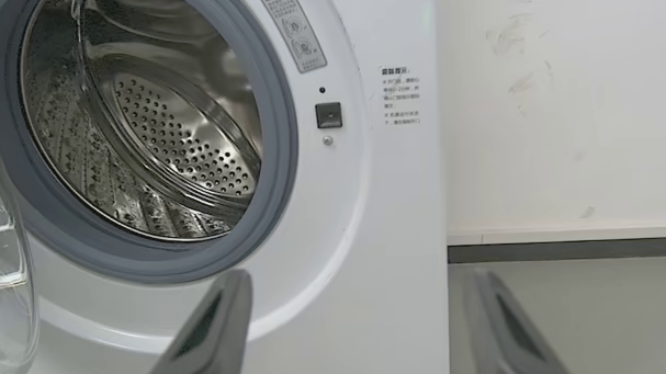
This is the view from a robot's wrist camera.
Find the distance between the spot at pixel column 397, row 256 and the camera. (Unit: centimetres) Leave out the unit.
50.3
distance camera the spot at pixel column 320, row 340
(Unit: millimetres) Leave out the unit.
555
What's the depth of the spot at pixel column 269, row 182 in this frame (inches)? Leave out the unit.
20.3
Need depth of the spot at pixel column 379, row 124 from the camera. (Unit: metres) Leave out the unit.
0.460
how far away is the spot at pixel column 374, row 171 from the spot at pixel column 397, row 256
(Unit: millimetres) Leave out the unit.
85
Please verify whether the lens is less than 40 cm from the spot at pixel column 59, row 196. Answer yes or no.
No
